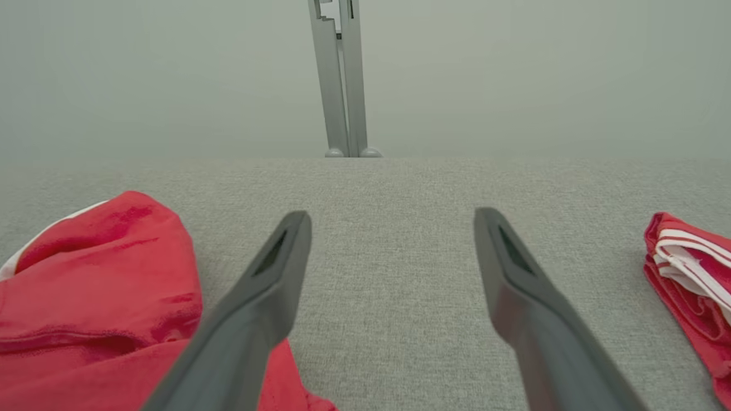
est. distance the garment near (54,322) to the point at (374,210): 23 cm.
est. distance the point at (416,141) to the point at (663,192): 44 cm.
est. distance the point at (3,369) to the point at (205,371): 18 cm.
